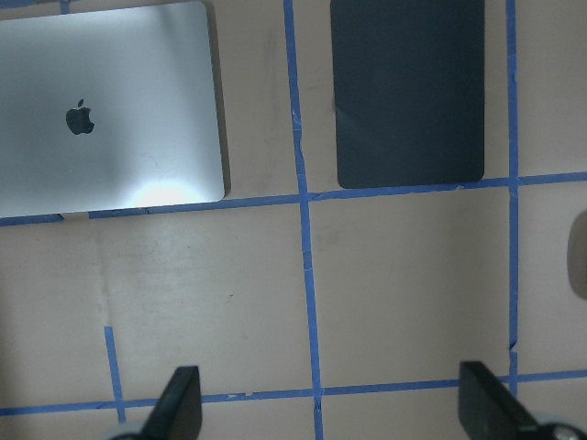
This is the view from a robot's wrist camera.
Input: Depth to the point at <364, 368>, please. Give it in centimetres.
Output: Looks like 52.2 centimetres.
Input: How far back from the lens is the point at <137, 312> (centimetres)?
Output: 51.6 centimetres, roughly.
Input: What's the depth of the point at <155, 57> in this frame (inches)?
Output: That's 18.3 inches.
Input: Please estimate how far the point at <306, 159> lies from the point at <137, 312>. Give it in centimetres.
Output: Roughly 27.4 centimetres in a straight line.
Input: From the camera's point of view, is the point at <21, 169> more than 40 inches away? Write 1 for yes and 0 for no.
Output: 0
